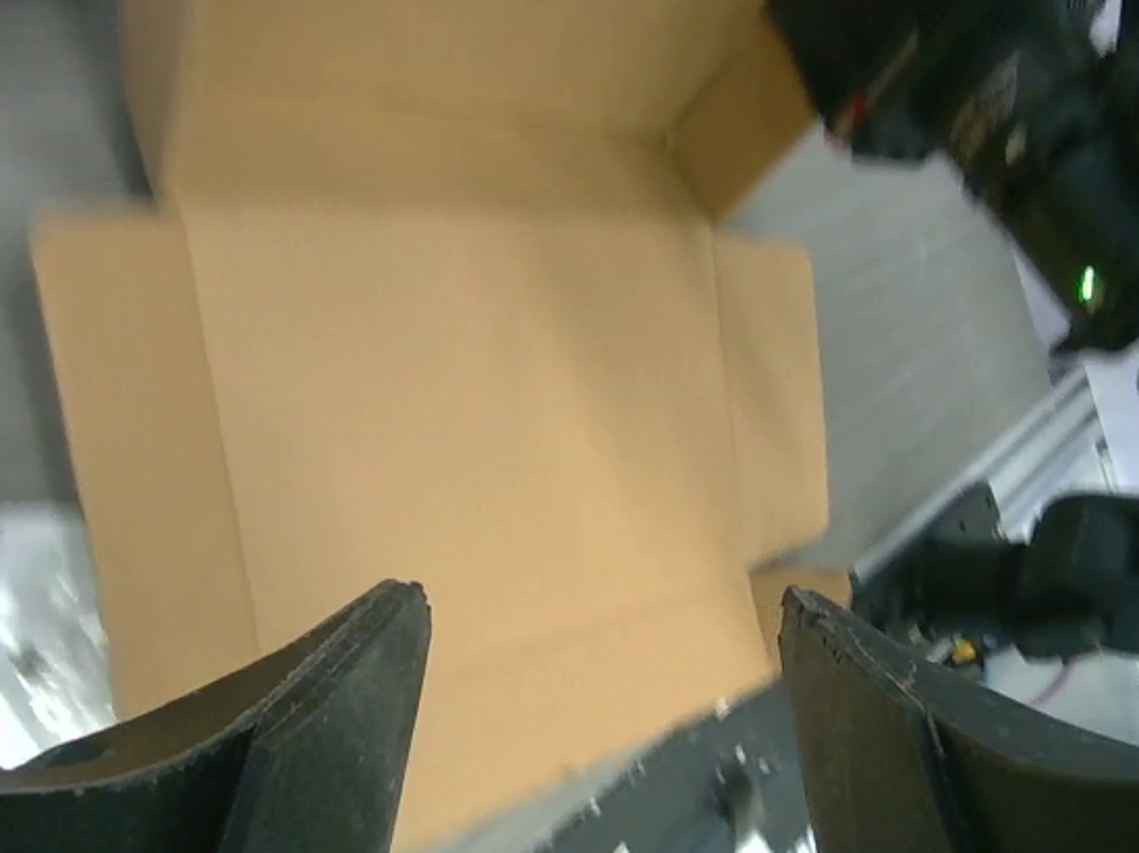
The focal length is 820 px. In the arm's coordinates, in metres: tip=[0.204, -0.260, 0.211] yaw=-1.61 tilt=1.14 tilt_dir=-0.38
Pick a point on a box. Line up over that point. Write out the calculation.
Box: pixel (432, 326)
Spot straight below the gripper: (314, 612)
Gap right in the picture: about 0.040 m
Gap up in the picture: about 0.114 m
Picture right, in the arm's axes = (cos(yaw), sin(yaw)) = (cos(-1.61), sin(-1.61)) = (-0.039, -0.999)
Picture up, in the arm's axes = (-sin(yaw), cos(yaw)) = (0.999, -0.039)
Move = gap right * picture right + gap up * picture up = 0.040 * (-0.039, -0.999) + 0.114 * (0.999, -0.039) = (0.112, -0.044) m
Goal = tip + move = (0.204, -0.260) + (0.112, -0.044) = (0.316, -0.304) m
Distance to move = sqrt(0.112^2 + (-0.044)^2) = 0.120 m
Lined up to begin with (within 0.02 m)? 0.120 >= 0.02, so no
